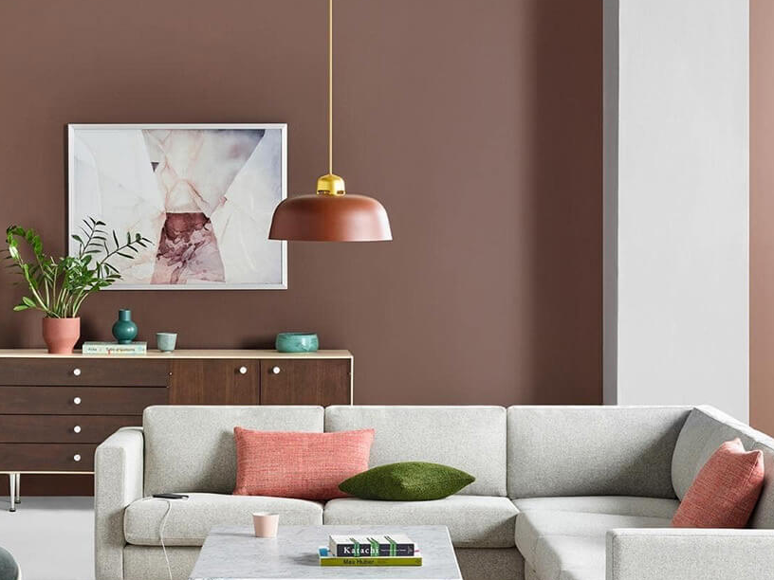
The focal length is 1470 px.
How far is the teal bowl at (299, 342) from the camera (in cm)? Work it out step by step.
Opposite edges: (274, 342), (319, 342)
Real size ≈ 23.7 cm
Apparent size = 319 − 274 = 45 px
Distance = focal length × real size ÷ apparent size = 1470 × 23.7 ÷ 45 = 774.2 cm
